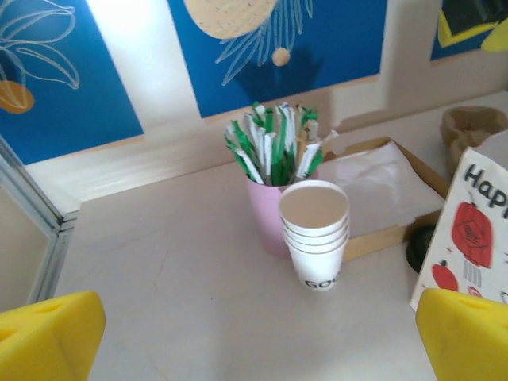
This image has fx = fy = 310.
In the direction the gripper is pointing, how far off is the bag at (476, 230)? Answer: approx. 16.2 cm
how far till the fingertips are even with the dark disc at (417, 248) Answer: approx. 31.4 cm
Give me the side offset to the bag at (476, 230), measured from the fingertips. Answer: right: 19.3 cm
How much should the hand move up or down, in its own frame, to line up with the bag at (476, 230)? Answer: down: 7.8 cm
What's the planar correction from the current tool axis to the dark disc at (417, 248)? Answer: right: 24.0 cm and down: 20.8 cm
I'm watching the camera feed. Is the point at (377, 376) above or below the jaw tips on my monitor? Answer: below
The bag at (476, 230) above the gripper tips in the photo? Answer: yes
